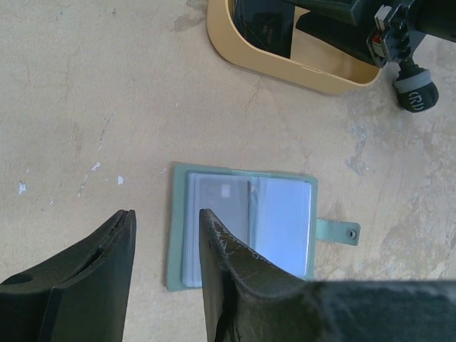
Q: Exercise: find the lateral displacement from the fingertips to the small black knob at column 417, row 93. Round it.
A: Right: 0.28 metres.
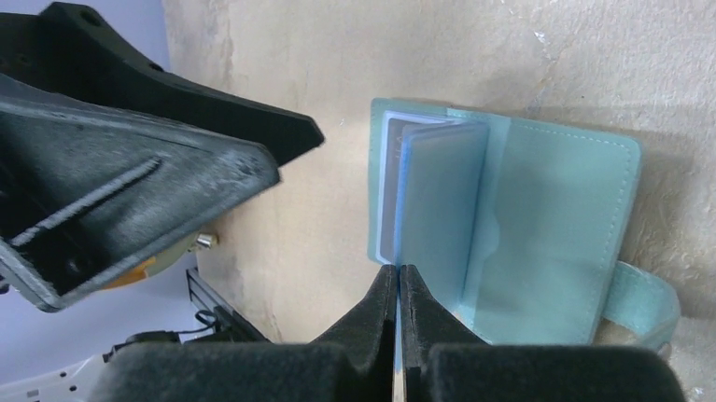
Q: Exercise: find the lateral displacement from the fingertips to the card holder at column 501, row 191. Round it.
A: Right: 0.04 metres.
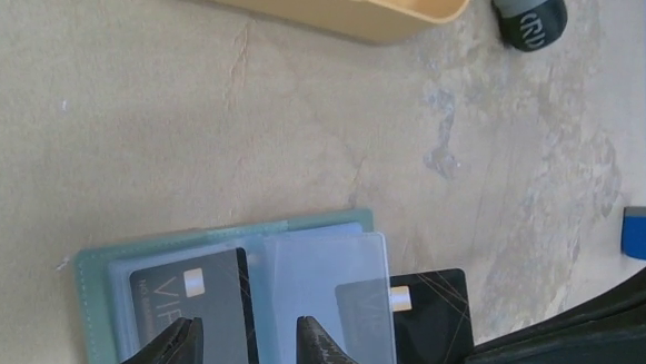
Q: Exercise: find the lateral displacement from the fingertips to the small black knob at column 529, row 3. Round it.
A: Right: 0.17 metres.
